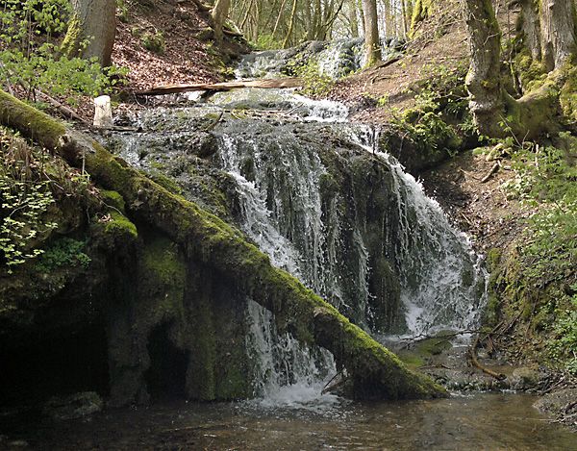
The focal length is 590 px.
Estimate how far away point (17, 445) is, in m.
4.99
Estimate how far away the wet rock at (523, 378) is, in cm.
704.3
